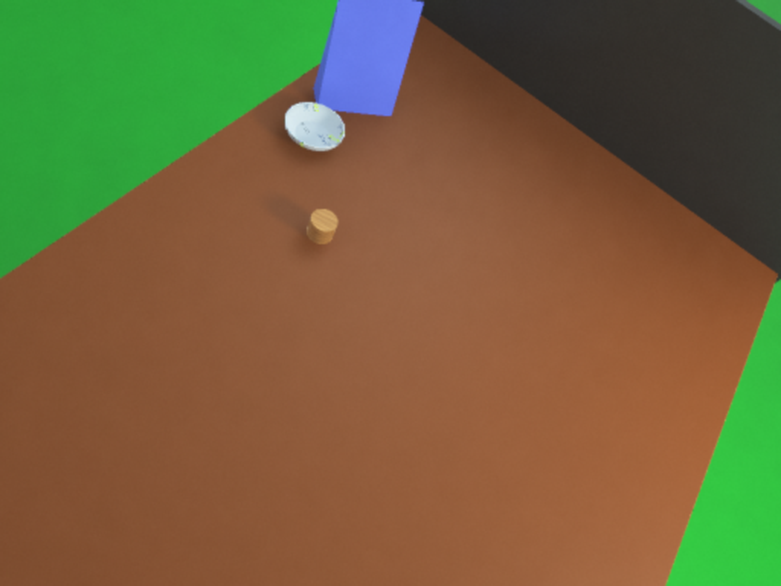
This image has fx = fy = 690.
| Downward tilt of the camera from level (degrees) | 53 |
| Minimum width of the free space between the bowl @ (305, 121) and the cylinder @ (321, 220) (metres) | 0.13 |
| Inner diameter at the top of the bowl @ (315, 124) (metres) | 0.09 |
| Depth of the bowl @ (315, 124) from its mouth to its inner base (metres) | 0.02 |
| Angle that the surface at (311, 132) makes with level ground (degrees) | 0 |
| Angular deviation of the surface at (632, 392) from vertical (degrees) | 90 |
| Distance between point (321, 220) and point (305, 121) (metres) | 0.22 |
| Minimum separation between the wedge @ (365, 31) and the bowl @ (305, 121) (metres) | 0.02 |
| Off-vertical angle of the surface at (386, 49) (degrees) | 14 |
